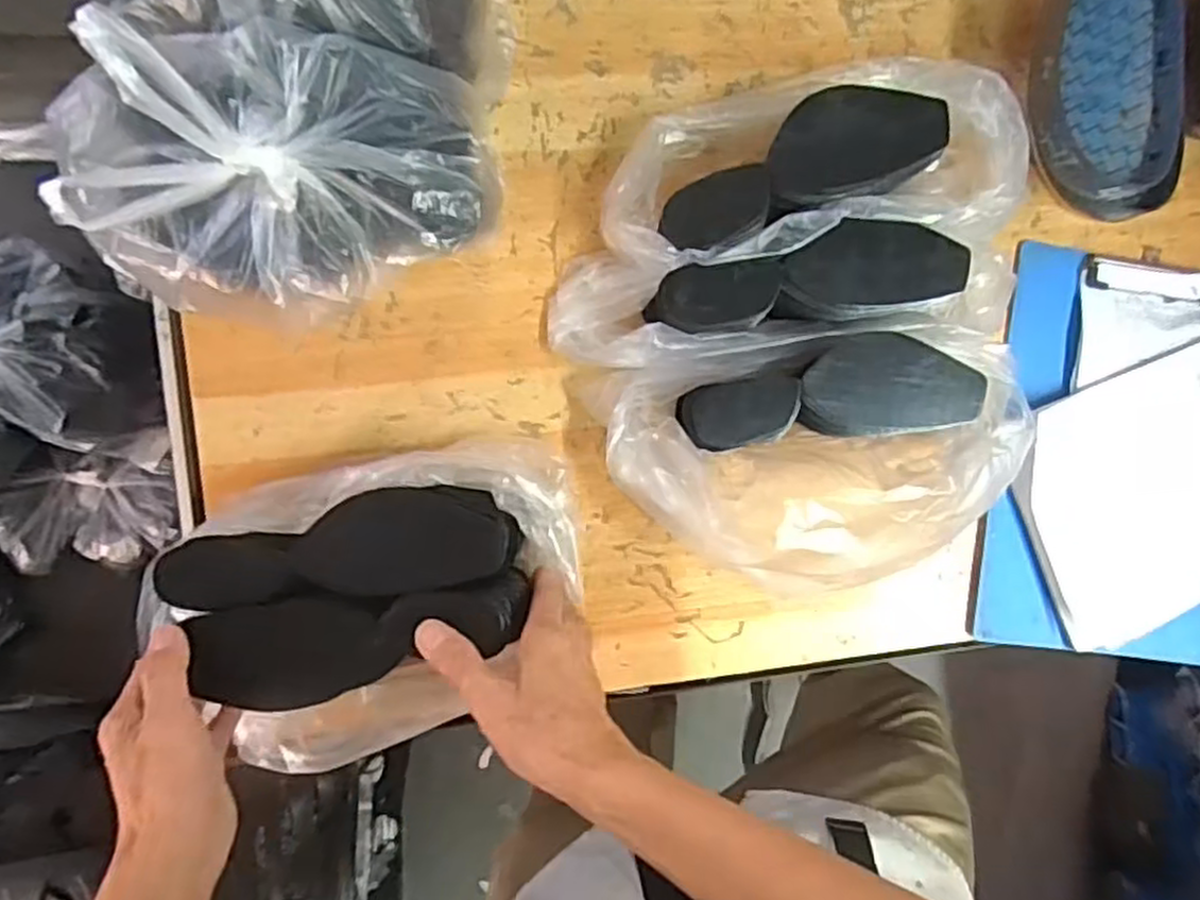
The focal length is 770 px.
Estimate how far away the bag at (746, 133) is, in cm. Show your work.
Edge pixels: (611, 177), (1029, 148)
Real span: about 29.3 cm
Span in pixels = sqrt((1029 - 611)^2 + (177 - 148)^2) = 419 px
Depth = focal length * real span / span in pixels = 770 * 29.3 / 419 = 53.8 cm
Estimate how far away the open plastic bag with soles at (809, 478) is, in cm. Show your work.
Edge pixels: (610, 479), (1032, 411)
Real span: about 30.0 cm
Span in pixels = sqrt((1032 - 610)^2 + (479 - 411)^2) = 427 px
Depth = focal length * real span / span in pixels = 770 * 30.0 / 427 = 54.1 cm
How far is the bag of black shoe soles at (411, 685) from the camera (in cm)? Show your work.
Edge pixels: (142, 643), (563, 461)
Real span: about 30.6 cm
Span in pixels = sqrt((563 - 142)^2 + (643 - 461)^2) = 459 px
Depth = focal length * real span / span in pixels = 770 * 30.6 / 459 = 51.3 cm
